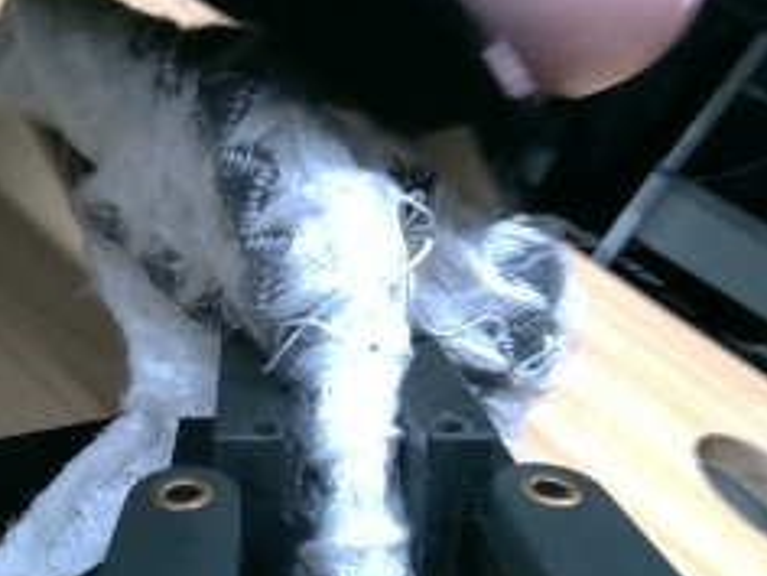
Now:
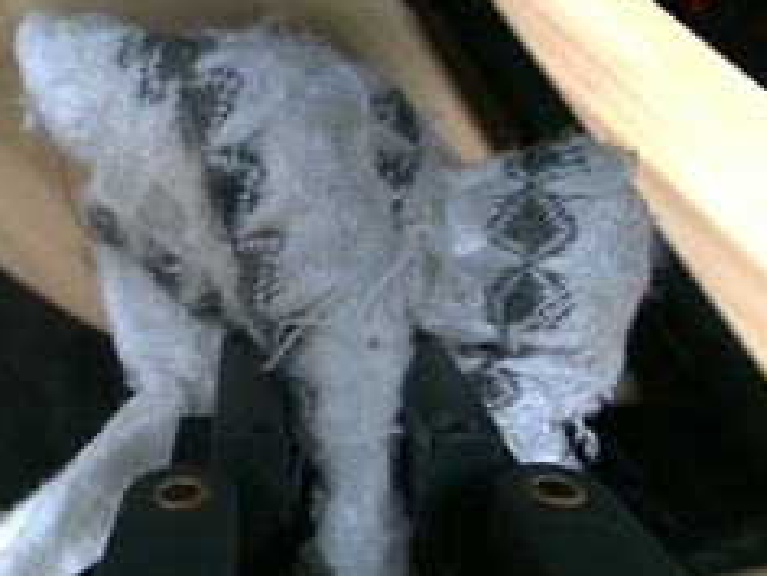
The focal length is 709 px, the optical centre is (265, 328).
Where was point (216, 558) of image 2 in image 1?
on the gripper
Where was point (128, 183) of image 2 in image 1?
moved
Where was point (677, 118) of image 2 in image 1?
hidden
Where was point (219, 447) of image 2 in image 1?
on the gripper
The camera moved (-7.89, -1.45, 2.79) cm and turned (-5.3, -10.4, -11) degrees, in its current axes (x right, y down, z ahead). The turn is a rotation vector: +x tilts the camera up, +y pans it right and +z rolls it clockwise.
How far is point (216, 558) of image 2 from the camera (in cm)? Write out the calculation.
In image 1: it moves with the camera, so can't triangulate
Estimated depth ≈ 6.0 cm
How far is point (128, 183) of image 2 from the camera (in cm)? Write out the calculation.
In image 1: it moved, so can't triangulate
Estimated depth ≈ 9.6 cm
